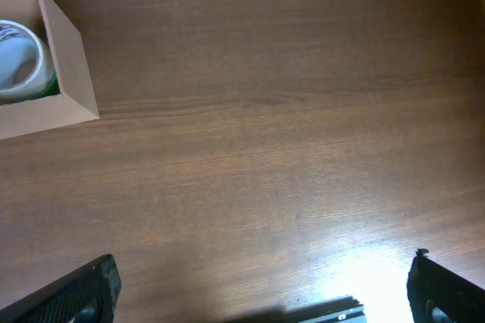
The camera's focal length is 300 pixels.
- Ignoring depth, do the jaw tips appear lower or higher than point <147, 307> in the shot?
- Higher.
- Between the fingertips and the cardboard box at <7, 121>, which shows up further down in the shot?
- The fingertips.
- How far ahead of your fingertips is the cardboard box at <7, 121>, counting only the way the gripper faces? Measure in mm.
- Roughly 265 mm.
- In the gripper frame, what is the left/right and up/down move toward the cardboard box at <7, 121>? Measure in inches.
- 12.2 in left / 1.1 in down.
